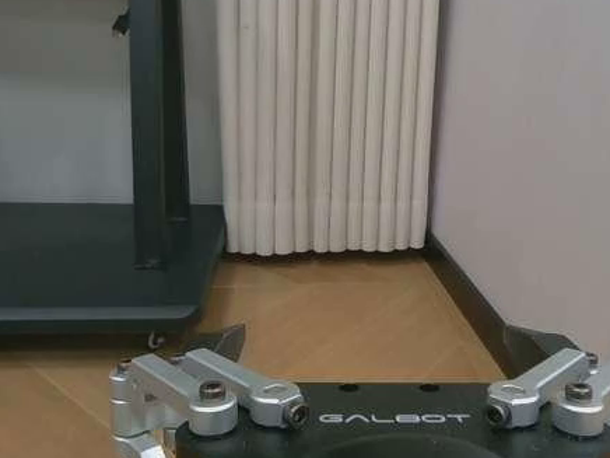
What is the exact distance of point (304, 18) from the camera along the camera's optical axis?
35.07 inches

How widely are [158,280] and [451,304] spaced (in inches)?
18.53

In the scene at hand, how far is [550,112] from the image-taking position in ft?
1.987

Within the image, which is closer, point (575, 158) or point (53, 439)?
point (575, 158)

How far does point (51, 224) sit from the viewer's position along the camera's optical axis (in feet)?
3.192

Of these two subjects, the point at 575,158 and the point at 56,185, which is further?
the point at 56,185

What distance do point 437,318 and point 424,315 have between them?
2.1 centimetres

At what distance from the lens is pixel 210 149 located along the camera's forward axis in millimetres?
1107

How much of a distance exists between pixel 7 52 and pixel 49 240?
37.8 centimetres

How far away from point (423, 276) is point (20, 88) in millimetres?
828

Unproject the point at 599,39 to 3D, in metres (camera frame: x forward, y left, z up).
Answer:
(0.507, -0.289, 0.186)

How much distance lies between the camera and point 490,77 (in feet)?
2.508

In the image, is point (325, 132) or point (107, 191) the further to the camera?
point (107, 191)

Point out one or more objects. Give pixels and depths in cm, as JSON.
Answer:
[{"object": "floor", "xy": [329, 318], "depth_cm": 86.5}]

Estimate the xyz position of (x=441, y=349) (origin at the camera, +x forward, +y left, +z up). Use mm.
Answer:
(785, -199, -175)

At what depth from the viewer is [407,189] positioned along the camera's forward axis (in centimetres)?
99.9

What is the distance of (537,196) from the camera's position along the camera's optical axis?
2.113 feet

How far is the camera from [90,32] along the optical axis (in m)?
1.017
